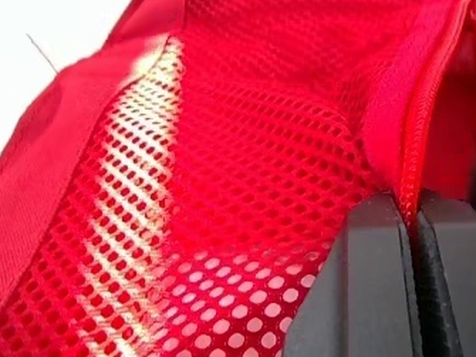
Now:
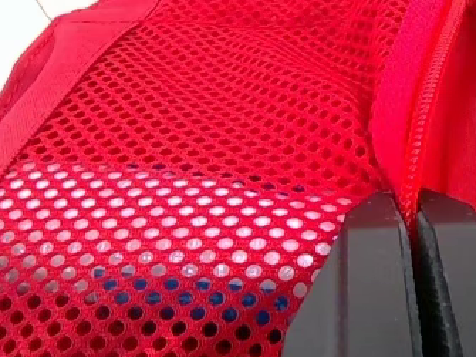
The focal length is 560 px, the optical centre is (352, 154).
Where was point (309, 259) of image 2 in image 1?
hidden
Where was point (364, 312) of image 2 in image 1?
on the gripper
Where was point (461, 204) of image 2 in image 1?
on the gripper
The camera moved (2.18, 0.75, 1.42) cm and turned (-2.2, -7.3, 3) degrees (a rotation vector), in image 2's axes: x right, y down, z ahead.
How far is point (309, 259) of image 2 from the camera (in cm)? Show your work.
In image 1: hidden, so can't triangulate
Depth by eye: about 9.6 cm
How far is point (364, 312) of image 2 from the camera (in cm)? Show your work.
In image 1: it moves with the camera, so can't triangulate
Depth by eye: about 6.4 cm
